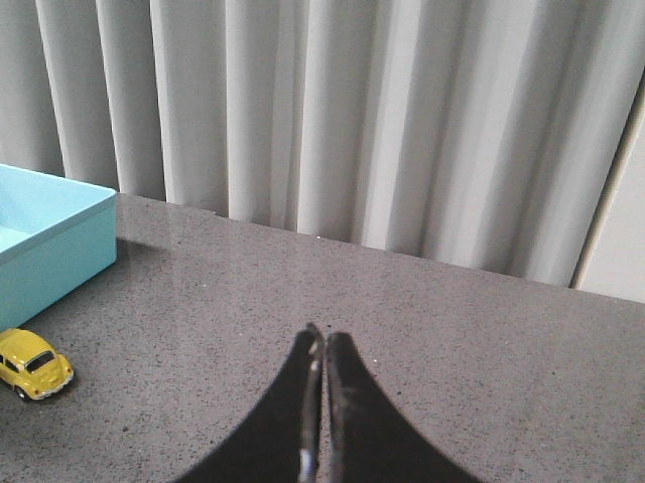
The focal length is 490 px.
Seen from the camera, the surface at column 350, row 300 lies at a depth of 63.9 cm.
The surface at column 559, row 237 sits 68.8 cm from the camera.
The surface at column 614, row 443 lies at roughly 46.5 cm from the camera.
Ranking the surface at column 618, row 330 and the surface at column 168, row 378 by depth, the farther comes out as the surface at column 618, row 330.
